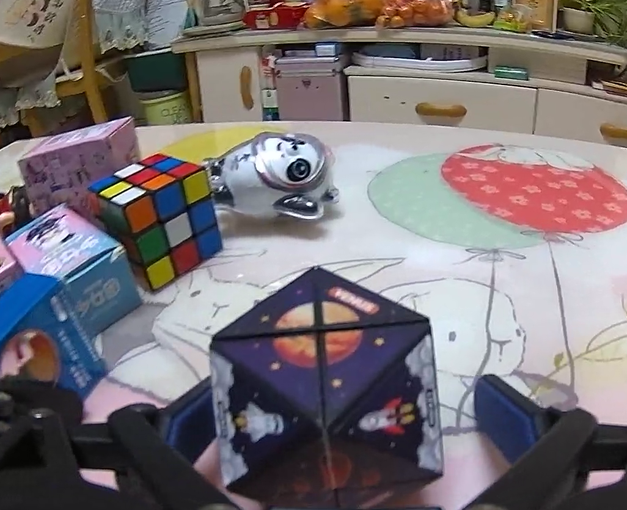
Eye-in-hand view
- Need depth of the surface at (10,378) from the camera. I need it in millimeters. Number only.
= 129
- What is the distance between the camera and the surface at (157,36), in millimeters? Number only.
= 1501
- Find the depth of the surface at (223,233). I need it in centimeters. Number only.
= 26.0
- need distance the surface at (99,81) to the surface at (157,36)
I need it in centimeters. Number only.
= 27.9
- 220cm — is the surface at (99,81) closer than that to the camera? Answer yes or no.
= Yes.
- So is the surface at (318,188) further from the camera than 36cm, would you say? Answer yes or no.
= No.
